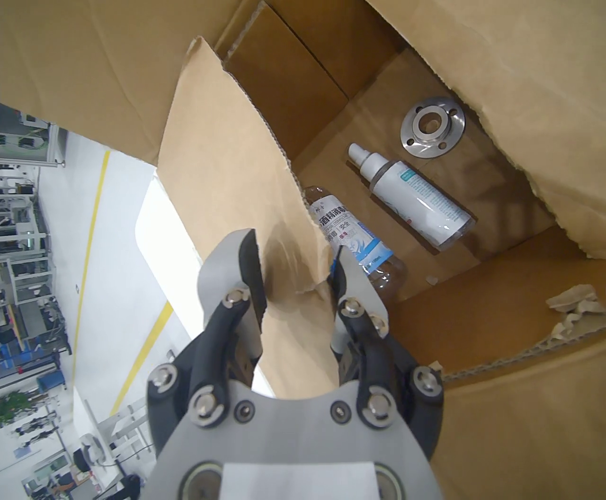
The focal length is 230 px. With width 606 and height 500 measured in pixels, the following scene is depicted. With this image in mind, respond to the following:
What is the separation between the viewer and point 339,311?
9.0 centimetres

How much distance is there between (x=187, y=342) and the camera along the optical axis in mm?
1634

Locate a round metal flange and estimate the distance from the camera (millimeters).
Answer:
(432, 128), 222 millimeters

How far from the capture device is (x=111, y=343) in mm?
2543

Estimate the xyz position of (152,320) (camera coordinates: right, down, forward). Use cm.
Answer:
(-121.4, 57.9, 187.7)

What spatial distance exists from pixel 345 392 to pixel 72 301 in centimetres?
468.5

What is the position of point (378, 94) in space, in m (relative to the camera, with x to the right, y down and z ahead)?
(0.090, -0.171, 0.239)

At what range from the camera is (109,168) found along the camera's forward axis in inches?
74.96

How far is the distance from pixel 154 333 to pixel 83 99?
2226 mm

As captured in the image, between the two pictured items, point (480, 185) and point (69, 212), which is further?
point (69, 212)

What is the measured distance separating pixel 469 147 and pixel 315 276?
0.218 meters

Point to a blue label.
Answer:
(352,242)

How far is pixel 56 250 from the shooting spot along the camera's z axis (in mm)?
3338

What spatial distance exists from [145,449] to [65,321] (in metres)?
2.844

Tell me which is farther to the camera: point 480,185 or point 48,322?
point 48,322

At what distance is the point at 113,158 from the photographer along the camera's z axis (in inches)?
72.17

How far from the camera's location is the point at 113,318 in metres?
2.380

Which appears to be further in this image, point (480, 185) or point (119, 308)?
point (119, 308)

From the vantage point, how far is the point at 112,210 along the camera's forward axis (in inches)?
77.75

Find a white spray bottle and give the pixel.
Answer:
(416, 200)
